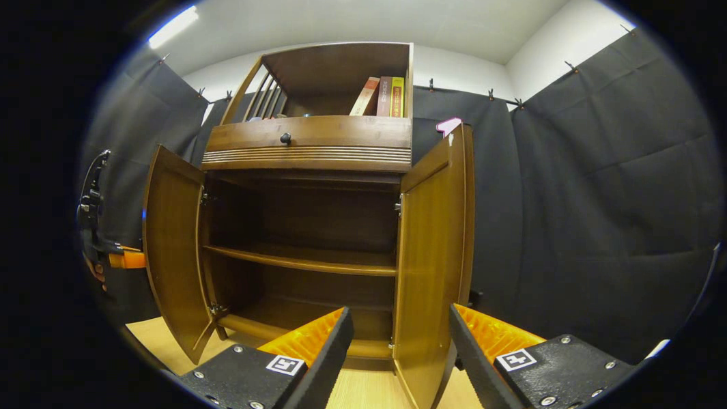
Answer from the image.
Is the surface at (321, 136) farther from the camera than the surface at (497, 65), or is it the other way around? Tell me briefly.
Answer: My answer is the surface at (497, 65).
Tell me the distance between the camera and the surface at (246, 227). Use cm. A rough figure will do. Tell me briefly.
Answer: Looks like 75 centimetres.
In terms of distance to the camera, which is greater: the surface at (403, 91) or the surface at (474, 317)? Tell me briefly.
Answer: Farther: the surface at (403, 91)
Estimate the camera's range to the surface at (490, 99). Use cm. A rough figure will do. Tell me briefly.
Answer: It's 105 centimetres away.
what is distance of the surface at (544, 82) to the camera
Use cm. A rough figure will do. Tell me briefly.
Answer: Looks like 110 centimetres.
How far apart, point to point, are the surface at (474, 317) and the surface at (490, 99)? Use cm. A rough figure will do. Tell me briefly.
Answer: Approximately 144 centimetres.
Please give distance of the surface at (246, 227) from the surface at (544, 82). Use cm. A rough figure will do. Tell me briefly.
Answer: Roughly 238 centimetres.
